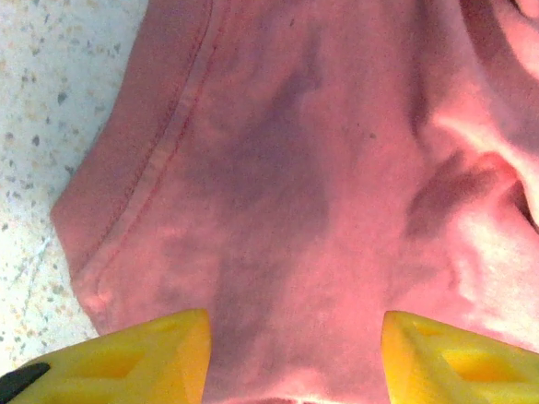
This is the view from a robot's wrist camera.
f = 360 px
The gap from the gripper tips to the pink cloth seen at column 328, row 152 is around 0.080 m.
